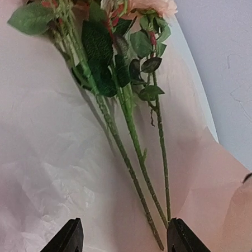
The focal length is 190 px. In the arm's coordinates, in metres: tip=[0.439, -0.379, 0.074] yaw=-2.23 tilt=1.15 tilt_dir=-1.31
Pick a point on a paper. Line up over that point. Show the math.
Paper: pixel (21, 167)
Spot straight below the gripper: (62, 216)
Error right in the image ≈ -0.037 m
Error up in the image ≈ 0.032 m
Image right, in the arm's axes = (cos(yaw), sin(yaw)) = (cos(-2.23), sin(-2.23)) = (-0.612, -0.790)
Image up, in the arm's axes = (-sin(yaw), cos(yaw)) = (0.790, -0.612)
Move = error right × image right + error up × image up = -0.037 × (-0.612, -0.790) + 0.032 × (0.790, -0.612) = (0.048, 0.010) m
Target = tip + move = (0.439, -0.379) + (0.048, 0.010) = (0.487, -0.369) m
Length of the move = √(0.048² + 0.010²) = 0.049 m
Lined up already (within 0.02 m)? 0.049 ≥ 0.02, so no
